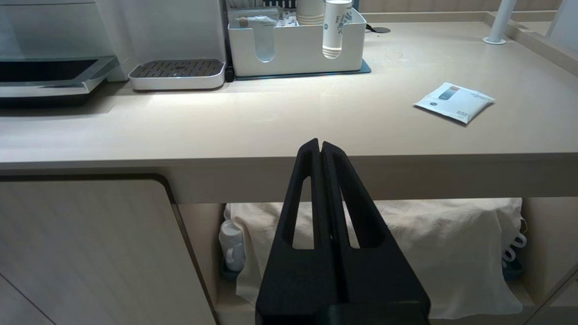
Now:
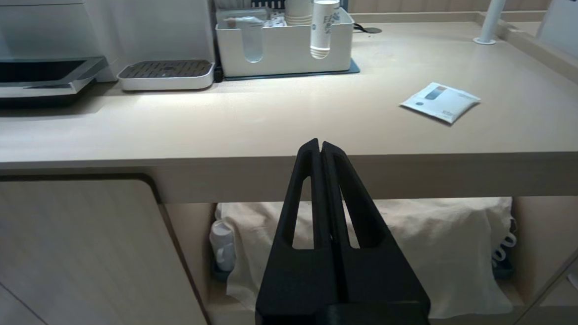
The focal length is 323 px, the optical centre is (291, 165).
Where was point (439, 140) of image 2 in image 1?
[455, 141]
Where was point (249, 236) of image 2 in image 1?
[259, 236]
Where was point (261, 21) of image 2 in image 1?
[273, 21]
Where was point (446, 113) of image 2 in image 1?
[460, 113]
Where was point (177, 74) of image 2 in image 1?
[189, 73]
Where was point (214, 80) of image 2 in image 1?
[225, 80]
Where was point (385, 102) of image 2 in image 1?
[398, 102]
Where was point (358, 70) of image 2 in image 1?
[369, 70]
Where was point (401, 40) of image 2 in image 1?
[411, 40]
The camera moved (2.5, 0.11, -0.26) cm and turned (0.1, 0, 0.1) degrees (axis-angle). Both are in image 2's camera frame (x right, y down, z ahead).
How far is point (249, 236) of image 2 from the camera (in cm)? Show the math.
Match in image 1: (259, 236)
Lens distortion: small
Corrected for the turn = (259, 236) rotated by (-0.1, 0, -0.1) degrees = (259, 237)
Disparity in x = 259 - 249 = 10 px
Pixels from centre = 259 - 291 = -32 px
Depth = (focal length * move right - pixels from centre * move ahead) / disparity = (323 * 2.5 - (-32) * (-0.26)) / 10 = (807.5 - 8.32) / 10 = 799.18 / 10 = 79.9 cm
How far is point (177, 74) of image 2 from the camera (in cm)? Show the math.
Match in image 1: (189, 73)
Lens distortion: small
Corrected for the turn = (189, 73) rotated by (-0.1, 0, -0.1) degrees = (189, 74)
Disparity in x = 189 - 177 = 12 px
Pixels from centre = 189 - 291 = -102 px
Depth = (focal length * move right - pixels from centre * move ahead) / disparity = (323 * 2.5 - (-102) * (-0.26)) / 12 = (807.5 - 26.52) / 12 = 780.98 / 12 = 65.1 cm
